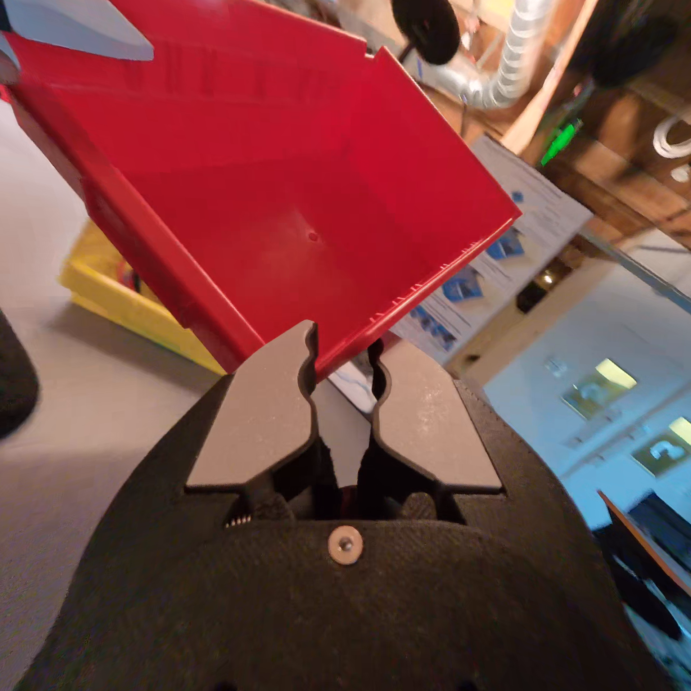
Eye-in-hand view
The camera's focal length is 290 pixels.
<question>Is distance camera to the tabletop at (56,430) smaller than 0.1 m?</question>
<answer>No</answer>
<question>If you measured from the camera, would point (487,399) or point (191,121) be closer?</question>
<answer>point (191,121)</answer>
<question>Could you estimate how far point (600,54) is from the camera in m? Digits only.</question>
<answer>2.0</answer>
